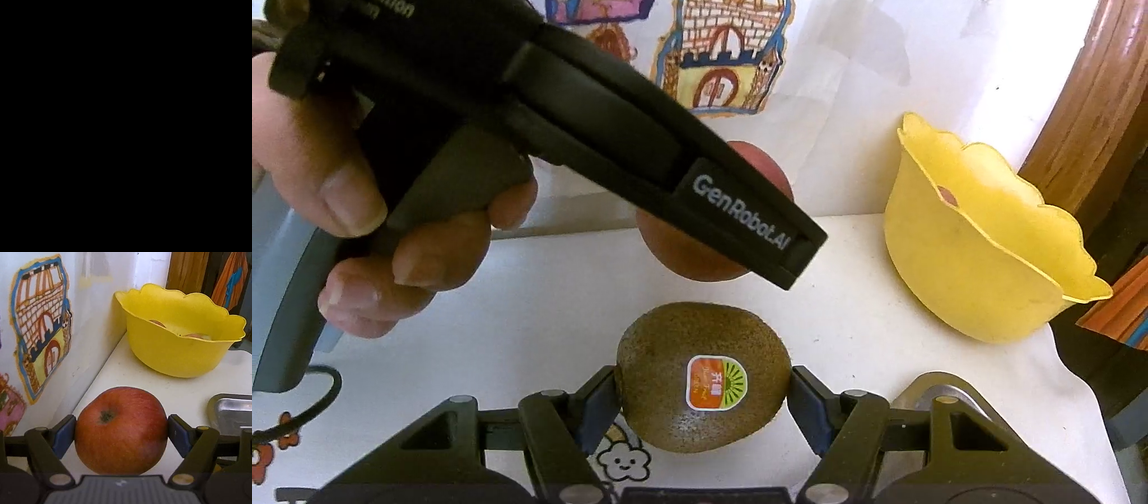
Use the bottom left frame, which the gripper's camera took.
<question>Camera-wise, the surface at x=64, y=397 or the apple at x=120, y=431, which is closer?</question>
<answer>The apple at x=120, y=431 is nearer.</answer>
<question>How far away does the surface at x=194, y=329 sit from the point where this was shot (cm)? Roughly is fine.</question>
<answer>It's about 40 cm away.</answer>
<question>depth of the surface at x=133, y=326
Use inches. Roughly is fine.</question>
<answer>Depth: 11 in.</answer>
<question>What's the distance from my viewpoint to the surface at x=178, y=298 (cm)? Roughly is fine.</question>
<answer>Looks like 40 cm.</answer>
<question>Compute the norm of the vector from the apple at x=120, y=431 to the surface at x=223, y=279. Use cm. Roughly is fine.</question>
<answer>About 83 cm, straight-line.</answer>
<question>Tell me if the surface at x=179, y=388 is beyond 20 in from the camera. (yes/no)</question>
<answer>no</answer>
